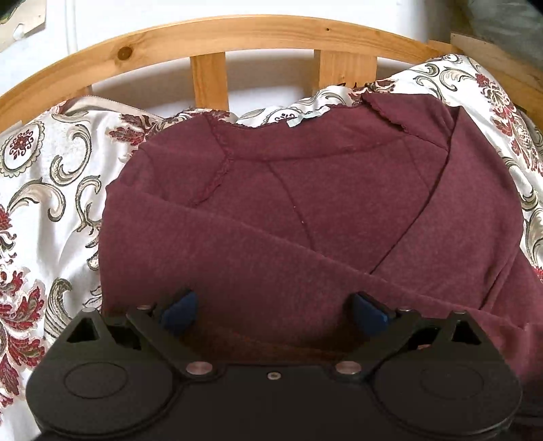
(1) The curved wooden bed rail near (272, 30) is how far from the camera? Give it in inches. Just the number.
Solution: 10.3
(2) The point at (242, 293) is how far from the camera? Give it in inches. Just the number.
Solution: 5.4
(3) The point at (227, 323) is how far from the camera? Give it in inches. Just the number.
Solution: 5.2
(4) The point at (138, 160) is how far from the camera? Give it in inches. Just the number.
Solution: 8.5
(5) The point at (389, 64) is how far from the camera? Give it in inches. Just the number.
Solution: 13.7
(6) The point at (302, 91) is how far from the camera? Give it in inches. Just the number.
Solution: 14.0
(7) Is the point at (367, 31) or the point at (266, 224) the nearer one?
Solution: point at (266, 224)
